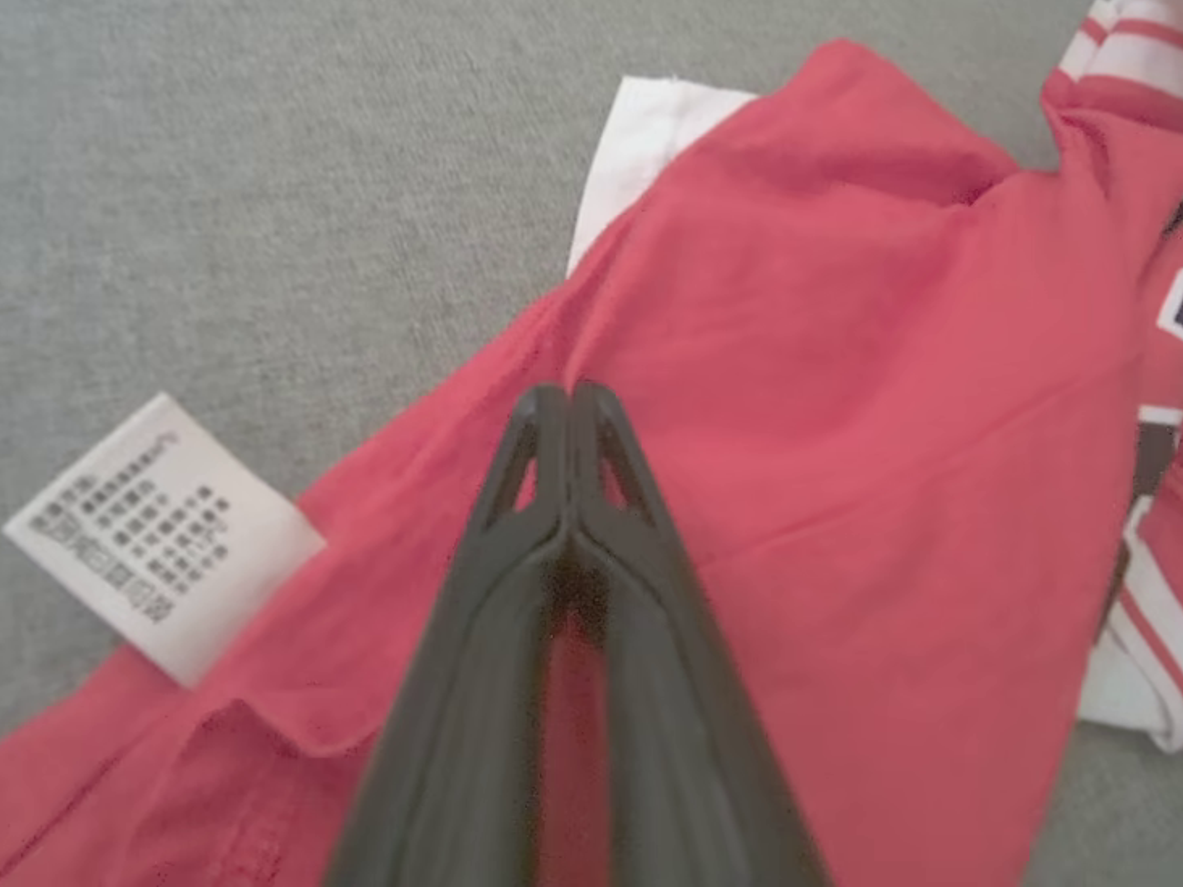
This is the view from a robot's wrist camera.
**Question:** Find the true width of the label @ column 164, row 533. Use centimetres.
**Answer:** I'd say 3.1 centimetres.

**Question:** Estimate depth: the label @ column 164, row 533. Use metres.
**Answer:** I'd say 0.104 metres.

